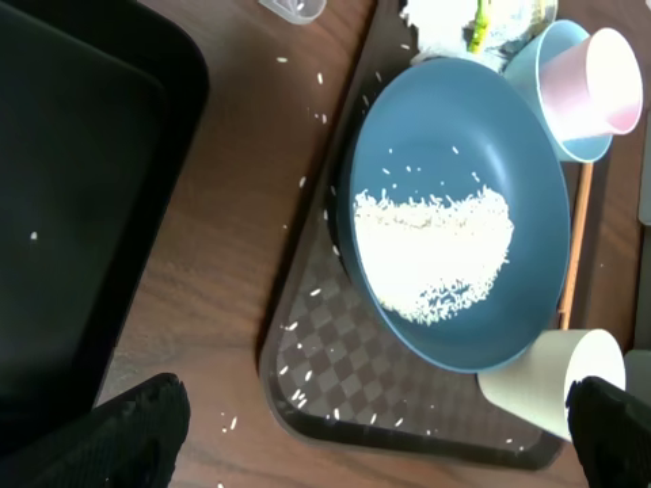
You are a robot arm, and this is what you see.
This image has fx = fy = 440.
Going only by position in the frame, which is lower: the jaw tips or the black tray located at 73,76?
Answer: The jaw tips are lower in the frame.
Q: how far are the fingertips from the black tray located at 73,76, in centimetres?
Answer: Distance is 20.5cm.
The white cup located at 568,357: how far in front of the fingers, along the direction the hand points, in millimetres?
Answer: The white cup located at 568,357: 151mm.
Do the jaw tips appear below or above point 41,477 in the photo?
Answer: In the photo, the jaw tips are above point 41,477.
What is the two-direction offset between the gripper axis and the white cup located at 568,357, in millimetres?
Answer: Shift 123mm to the right and 116mm down.
